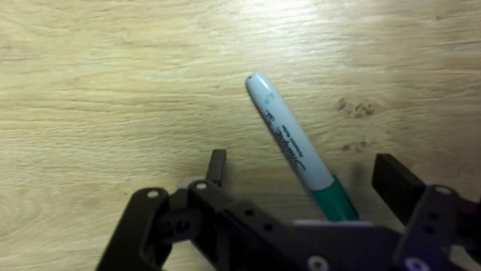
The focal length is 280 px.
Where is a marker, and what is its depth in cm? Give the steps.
Position in the image: (321, 183)
Opposite edges: (248, 77), (346, 220)
Span in the image = √((346 - 248)² + (220 - 77)²) = 173 px
True span ≈ 12.0 cm
Distance from the camera = focal length × true span / span in the image = 280 × 12.0 / 173 = 19.4 cm
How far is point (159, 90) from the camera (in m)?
0.190
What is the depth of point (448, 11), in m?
0.166
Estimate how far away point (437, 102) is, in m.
0.181
